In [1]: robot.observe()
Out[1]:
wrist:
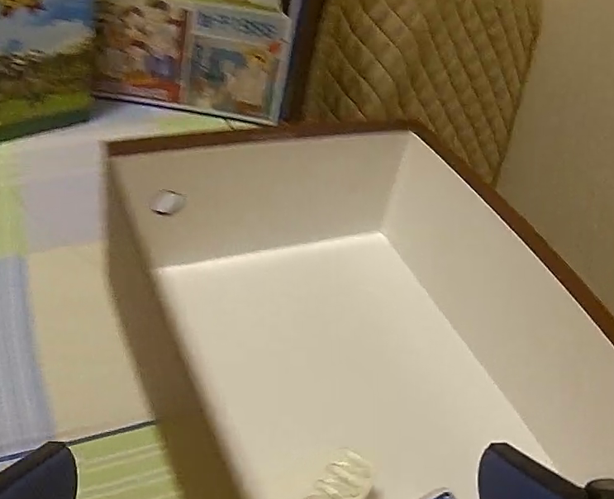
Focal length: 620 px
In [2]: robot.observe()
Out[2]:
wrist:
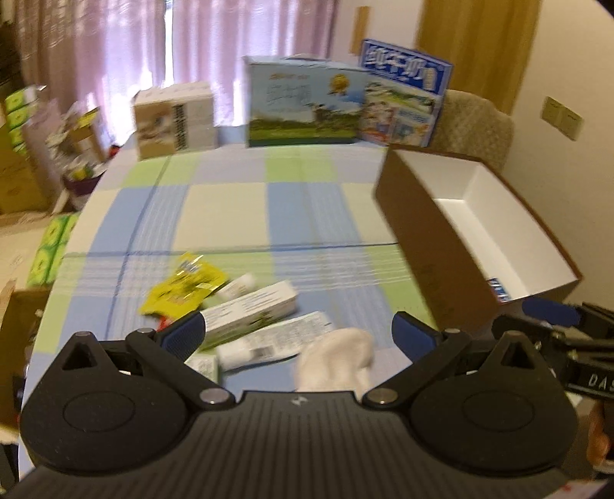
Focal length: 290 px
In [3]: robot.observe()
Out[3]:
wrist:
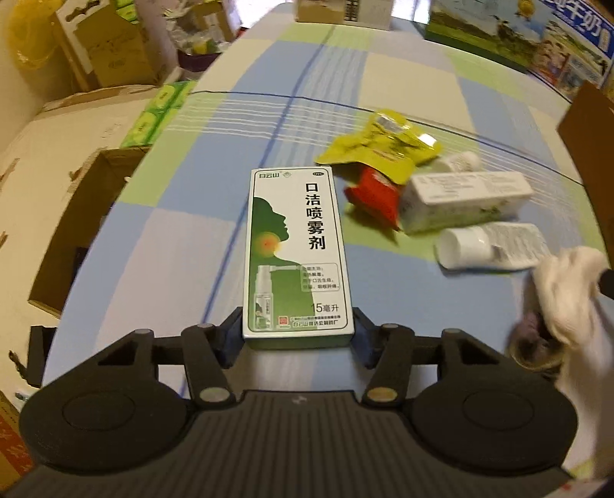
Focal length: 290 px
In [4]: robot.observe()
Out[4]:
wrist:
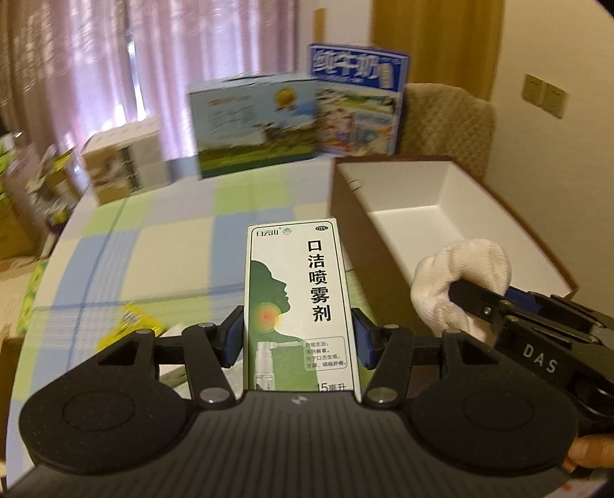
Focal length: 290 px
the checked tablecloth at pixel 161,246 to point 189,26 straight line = 48.7in
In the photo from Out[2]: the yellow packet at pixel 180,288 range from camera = 12.5in
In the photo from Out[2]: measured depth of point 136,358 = 3.0in
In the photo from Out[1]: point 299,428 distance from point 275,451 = 0.9in
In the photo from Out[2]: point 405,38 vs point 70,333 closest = point 70,333
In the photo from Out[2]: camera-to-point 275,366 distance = 11.2in
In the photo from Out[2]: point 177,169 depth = 20.8in
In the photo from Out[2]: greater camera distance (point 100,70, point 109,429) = point 100,70
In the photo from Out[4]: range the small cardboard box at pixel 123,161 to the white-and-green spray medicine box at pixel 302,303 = 21.3in
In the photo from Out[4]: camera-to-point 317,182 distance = 23.2in
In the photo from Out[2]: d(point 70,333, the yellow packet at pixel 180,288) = 6.6in
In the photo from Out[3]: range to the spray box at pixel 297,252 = 6.0in
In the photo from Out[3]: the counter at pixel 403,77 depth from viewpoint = 12.5in
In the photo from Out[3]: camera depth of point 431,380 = 5.6in
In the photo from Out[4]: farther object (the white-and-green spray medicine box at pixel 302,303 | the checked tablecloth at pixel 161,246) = the checked tablecloth
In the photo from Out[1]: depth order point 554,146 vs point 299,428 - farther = point 554,146
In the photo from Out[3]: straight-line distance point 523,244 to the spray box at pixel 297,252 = 7.6in
